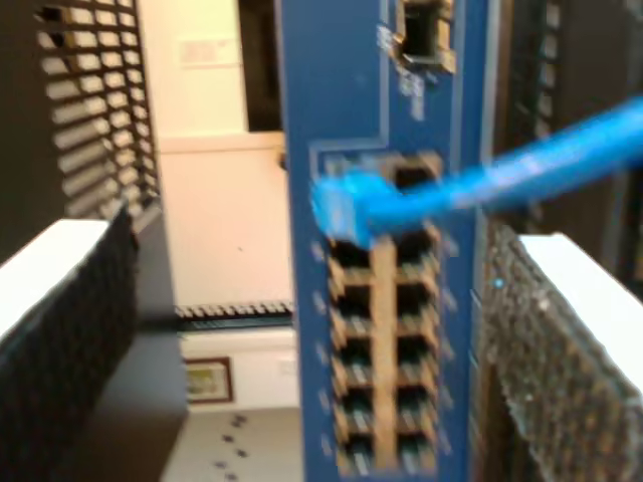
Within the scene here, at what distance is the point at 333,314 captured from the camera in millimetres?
146

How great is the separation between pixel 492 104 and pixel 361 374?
0.069m

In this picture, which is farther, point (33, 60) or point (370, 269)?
point (33, 60)

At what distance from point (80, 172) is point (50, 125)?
4.4cm

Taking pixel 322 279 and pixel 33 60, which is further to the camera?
pixel 33 60

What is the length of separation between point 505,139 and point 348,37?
40 mm

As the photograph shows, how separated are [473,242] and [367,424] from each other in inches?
2.05

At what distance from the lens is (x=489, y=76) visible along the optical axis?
129 mm

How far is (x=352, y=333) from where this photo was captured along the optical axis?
0.145 m

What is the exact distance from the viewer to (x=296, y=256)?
144 millimetres

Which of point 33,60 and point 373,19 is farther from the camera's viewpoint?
point 33,60

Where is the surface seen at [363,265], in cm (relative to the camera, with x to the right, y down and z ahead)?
(0.8, 0.6, 14.1)

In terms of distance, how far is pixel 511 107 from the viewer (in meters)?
0.122

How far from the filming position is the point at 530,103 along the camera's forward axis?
0.398 ft

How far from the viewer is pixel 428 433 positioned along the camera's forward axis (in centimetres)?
15.0

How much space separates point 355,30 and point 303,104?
0.019 metres

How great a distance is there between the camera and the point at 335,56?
132 mm

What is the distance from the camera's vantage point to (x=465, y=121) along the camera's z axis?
0.441ft

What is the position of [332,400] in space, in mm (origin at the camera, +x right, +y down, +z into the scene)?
(1, 40, 151)

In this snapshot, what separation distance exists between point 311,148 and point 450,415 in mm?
72

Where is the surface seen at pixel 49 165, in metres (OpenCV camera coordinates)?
(-0.158, -0.042, 0.350)
